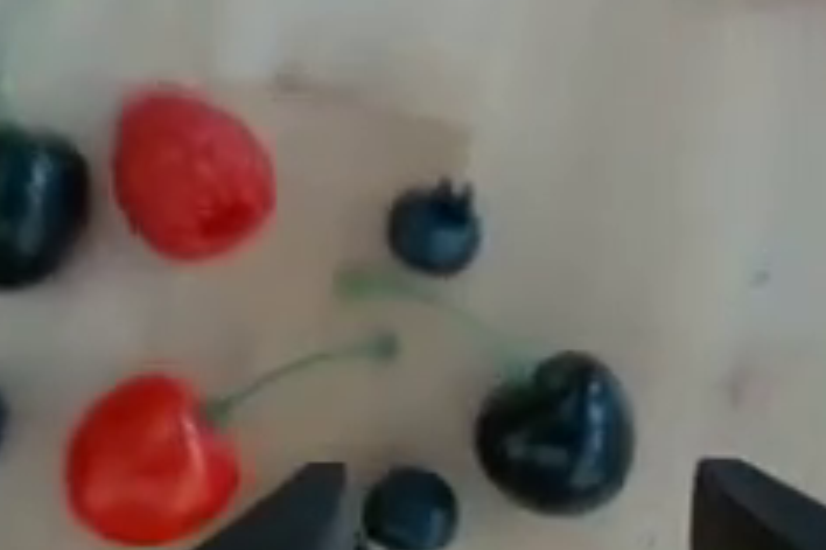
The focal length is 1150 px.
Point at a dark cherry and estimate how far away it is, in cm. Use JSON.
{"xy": [554, 429], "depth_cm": 17.9}
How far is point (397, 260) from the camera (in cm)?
18.6
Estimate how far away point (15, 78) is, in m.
0.178
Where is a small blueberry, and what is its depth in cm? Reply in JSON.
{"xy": [414, 513], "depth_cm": 18.1}
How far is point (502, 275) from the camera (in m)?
0.189
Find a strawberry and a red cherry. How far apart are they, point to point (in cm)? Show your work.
Strawberry: at (187, 176), depth ≈ 16.6 cm
Red cherry: at (148, 457), depth ≈ 16.4 cm
Difference across the image ≈ 4.1 cm
Depth difference = 16.6 - 16.4 = 0.2 cm
Straight-line distance = √(difference across the image² + depth difference²) = √(4.1² + 0.2²) = 4.1 cm
